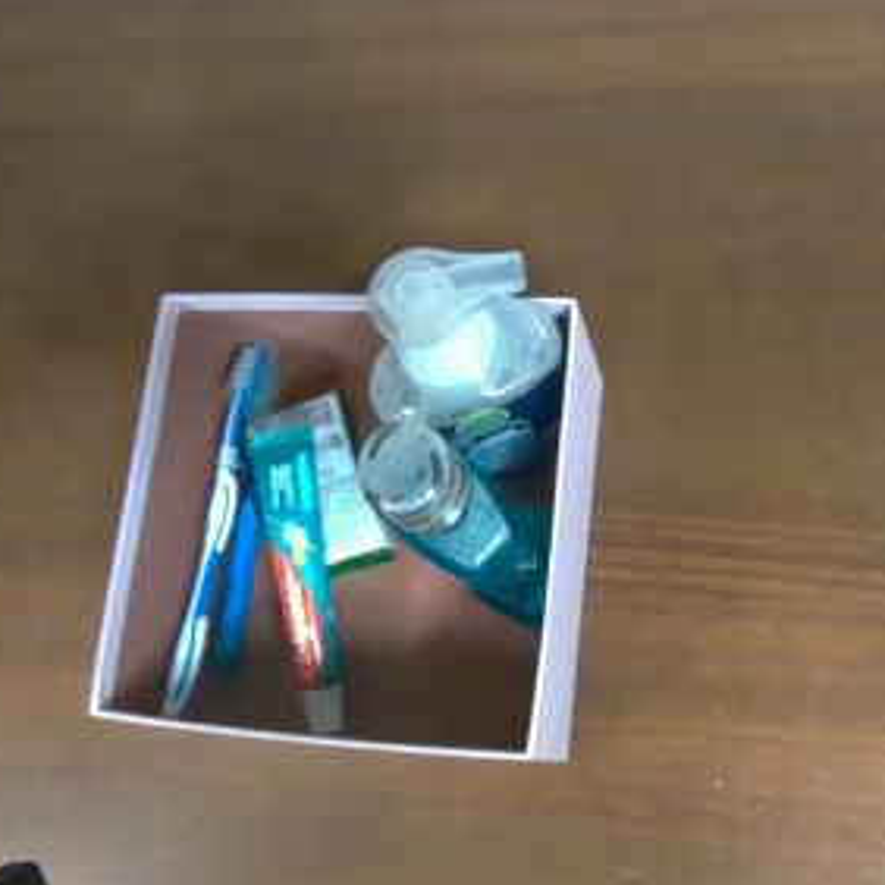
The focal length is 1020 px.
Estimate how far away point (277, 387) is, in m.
0.515
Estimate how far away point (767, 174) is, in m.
0.525
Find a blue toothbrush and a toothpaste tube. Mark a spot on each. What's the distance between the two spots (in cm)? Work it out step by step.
Blue toothbrush: pixel (252, 368), depth ≈ 50.1 cm
Toothpaste tube: pixel (280, 447), depth ≈ 47.6 cm
Difference across the image ≈ 4.6 cm
Depth difference = 50.1 − 47.6 = 2.5 cm
Distance = √(difference across the image² + depth difference²) = √(4.6² + 2.5²) = 5.2 cm
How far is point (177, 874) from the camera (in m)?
0.504
